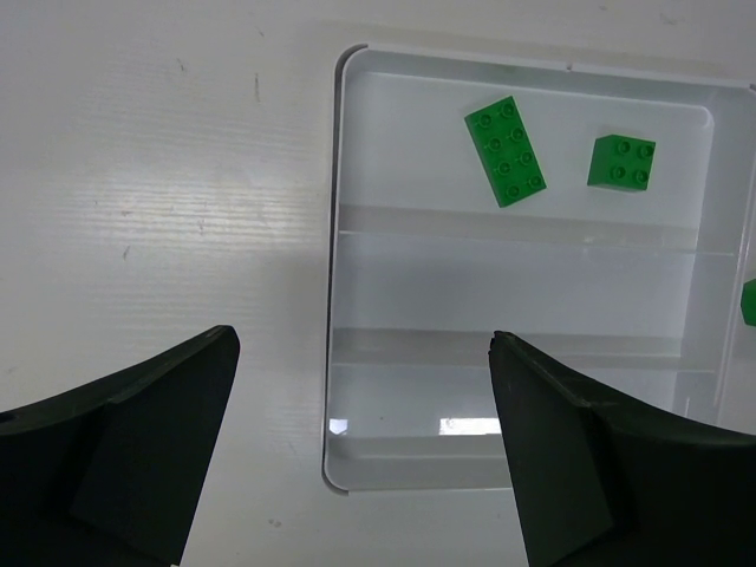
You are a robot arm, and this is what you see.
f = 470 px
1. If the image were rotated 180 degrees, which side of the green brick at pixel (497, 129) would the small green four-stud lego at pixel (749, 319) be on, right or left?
left
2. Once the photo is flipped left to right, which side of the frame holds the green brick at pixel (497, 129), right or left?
left
